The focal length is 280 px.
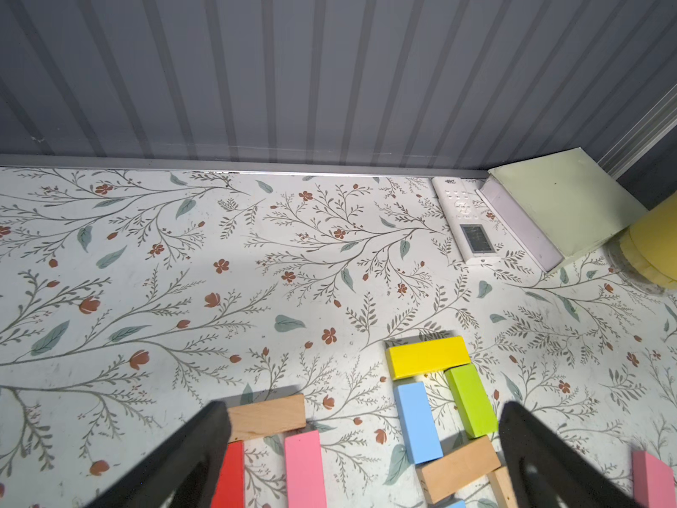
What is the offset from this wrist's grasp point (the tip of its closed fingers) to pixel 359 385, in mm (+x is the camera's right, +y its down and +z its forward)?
(14, 73, 189)

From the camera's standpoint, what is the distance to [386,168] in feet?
1.631

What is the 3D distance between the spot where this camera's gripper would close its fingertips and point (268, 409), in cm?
18.5

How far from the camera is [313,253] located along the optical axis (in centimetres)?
36.2

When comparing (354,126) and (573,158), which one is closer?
(354,126)

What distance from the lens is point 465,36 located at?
0.358 m

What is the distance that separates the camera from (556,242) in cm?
38.0

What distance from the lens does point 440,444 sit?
265 millimetres

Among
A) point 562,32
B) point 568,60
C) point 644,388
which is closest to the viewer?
point 644,388

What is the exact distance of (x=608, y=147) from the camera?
1.845ft

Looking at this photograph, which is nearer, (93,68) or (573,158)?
(93,68)

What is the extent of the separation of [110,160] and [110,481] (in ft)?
1.203

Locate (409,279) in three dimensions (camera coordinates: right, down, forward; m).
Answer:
(0.093, 0.031, 0.362)

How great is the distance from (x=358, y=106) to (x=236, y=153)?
0.645 ft

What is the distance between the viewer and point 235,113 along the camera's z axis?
15.87 inches

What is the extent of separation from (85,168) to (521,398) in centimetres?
57.8

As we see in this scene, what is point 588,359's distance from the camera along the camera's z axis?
33.5 cm

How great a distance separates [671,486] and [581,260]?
276 mm

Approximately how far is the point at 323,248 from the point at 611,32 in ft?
1.652

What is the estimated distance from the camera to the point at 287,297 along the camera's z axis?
32.5cm

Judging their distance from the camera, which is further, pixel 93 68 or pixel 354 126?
pixel 354 126

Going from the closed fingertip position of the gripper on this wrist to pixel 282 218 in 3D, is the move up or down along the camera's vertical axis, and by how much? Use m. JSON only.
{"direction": "up", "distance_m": 0.094}

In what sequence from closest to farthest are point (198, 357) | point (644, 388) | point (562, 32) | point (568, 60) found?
point (198, 357) < point (644, 388) < point (562, 32) < point (568, 60)

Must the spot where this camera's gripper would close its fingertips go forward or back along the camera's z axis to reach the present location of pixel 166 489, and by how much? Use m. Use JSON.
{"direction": "back", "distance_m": 0.024}

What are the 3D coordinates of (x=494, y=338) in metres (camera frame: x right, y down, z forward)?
(0.192, 0.096, 0.333)

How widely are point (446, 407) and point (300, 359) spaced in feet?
0.511

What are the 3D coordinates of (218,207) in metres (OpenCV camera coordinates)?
(-0.151, -0.055, 0.378)
